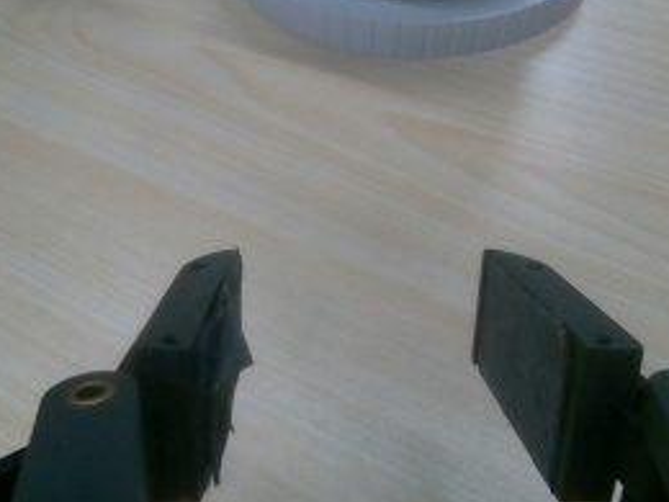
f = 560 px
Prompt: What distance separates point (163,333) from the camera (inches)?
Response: 2.8

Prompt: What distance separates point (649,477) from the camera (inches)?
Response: 2.7

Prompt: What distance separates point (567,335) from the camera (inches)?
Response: 3.0

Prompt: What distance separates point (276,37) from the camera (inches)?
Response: 9.2

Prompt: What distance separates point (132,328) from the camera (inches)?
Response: 6.1

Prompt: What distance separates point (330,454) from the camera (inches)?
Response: 5.3

